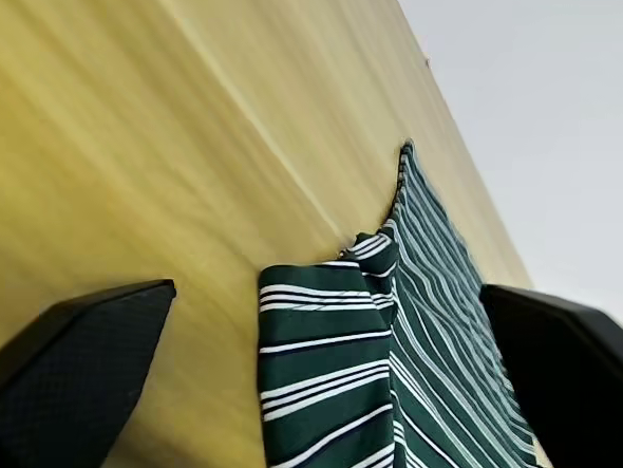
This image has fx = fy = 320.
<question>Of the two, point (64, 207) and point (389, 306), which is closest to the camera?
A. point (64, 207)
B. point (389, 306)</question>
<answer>A.</answer>
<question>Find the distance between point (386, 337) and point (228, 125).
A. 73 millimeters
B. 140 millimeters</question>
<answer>B.</answer>
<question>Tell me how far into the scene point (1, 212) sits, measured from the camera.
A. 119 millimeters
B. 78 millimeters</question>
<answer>B.</answer>
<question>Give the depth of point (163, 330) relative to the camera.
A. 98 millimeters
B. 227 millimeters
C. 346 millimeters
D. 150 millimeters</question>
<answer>A.</answer>
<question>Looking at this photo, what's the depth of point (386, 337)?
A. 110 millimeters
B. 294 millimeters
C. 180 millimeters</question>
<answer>C.</answer>
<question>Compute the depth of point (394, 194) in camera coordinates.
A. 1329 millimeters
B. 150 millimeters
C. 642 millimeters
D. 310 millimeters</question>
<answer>D.</answer>
